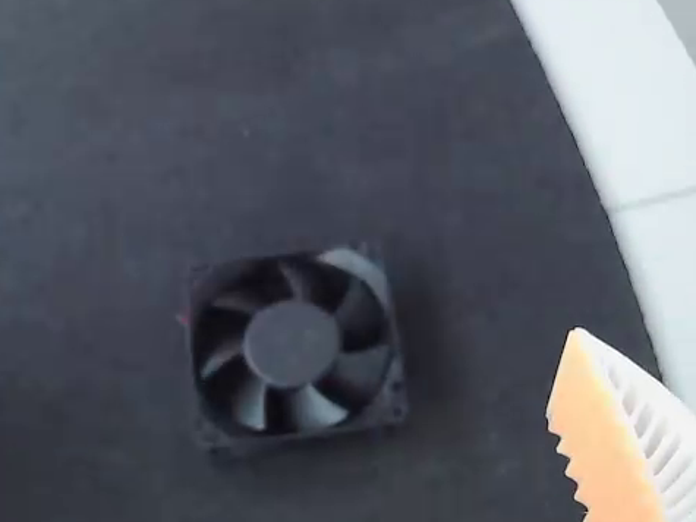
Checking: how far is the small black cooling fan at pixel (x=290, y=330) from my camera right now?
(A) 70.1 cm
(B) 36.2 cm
B
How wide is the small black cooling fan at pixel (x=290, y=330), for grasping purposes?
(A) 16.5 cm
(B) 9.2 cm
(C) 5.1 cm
B
